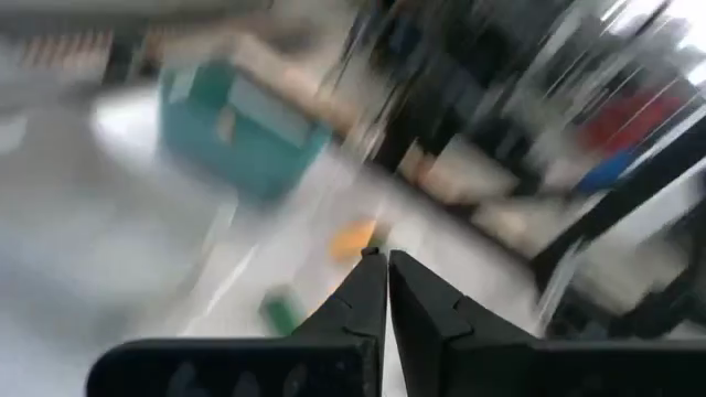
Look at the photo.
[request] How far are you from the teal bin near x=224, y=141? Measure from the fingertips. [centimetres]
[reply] About 38.0 cm.
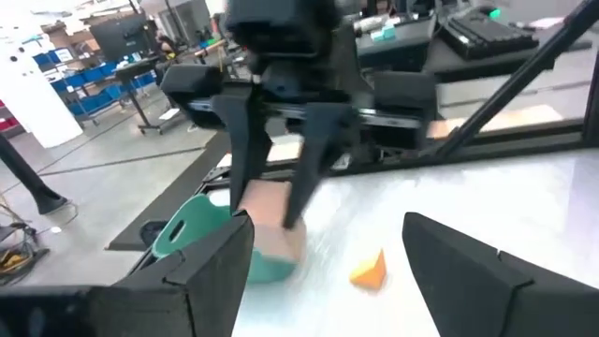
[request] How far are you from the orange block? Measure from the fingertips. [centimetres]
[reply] About 30.7 cm.
